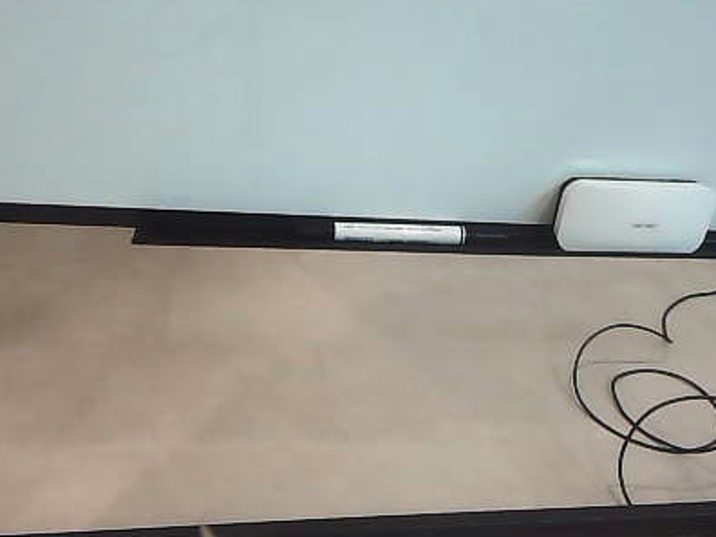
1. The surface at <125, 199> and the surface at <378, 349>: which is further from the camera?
The surface at <378, 349>.
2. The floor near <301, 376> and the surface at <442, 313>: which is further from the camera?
The surface at <442, 313>.
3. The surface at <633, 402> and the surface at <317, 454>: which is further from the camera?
The surface at <633, 402>.
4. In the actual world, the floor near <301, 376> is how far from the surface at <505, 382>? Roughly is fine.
Approx. 0.4 m.
